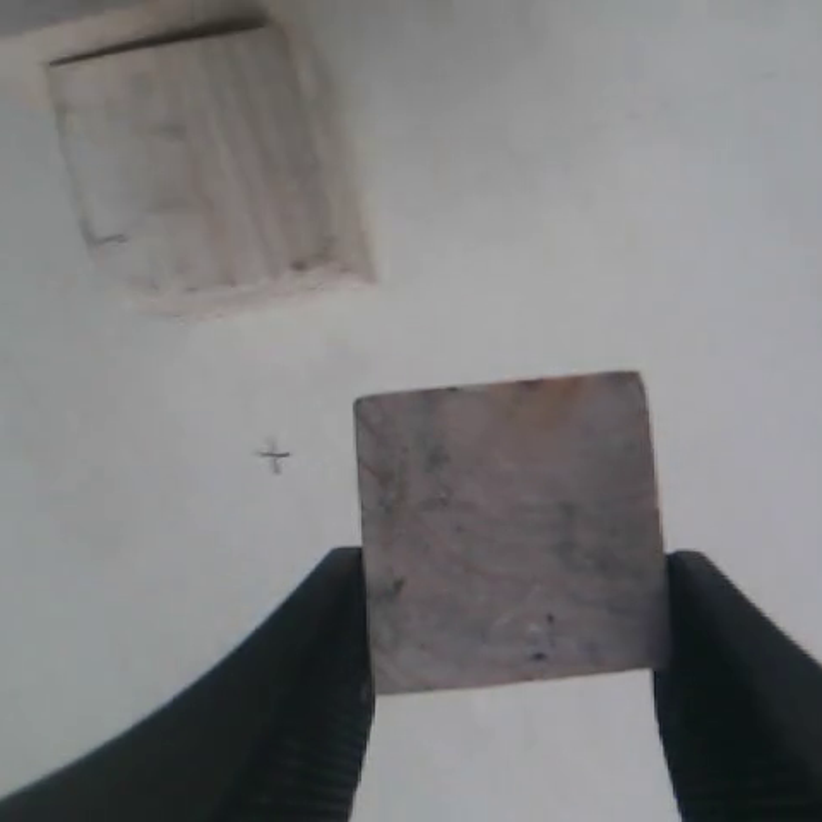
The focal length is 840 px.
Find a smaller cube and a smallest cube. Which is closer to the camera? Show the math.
Smaller cube: pixel (206, 158), depth ≈ 16.2 cm
Smallest cube: pixel (509, 531), depth ≈ 9.8 cm
Compare the depths: 9.8 < 16.2
Closer: smallest cube
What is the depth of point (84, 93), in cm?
16.1
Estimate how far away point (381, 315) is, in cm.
22.0
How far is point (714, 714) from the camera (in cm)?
8.5
